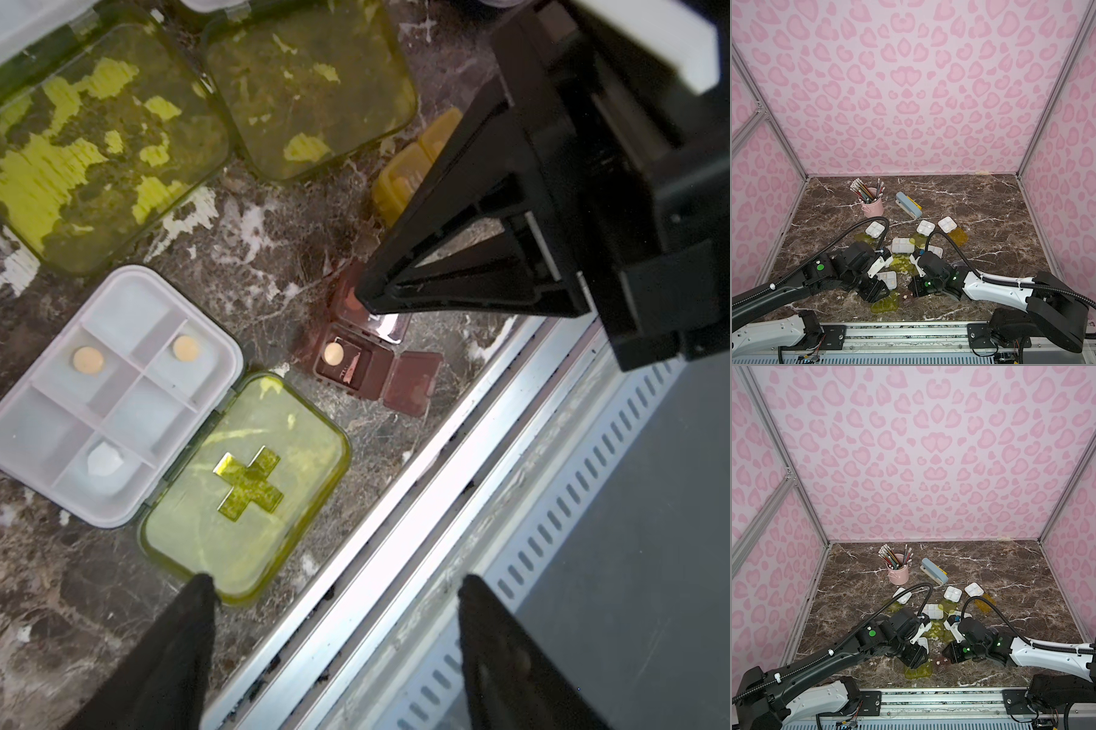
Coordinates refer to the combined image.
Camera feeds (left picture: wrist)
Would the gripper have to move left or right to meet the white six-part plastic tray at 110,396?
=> Left.
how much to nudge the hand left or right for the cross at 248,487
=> 44 mm to the left.
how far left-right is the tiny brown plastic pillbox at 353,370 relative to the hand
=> 9 mm to the right.
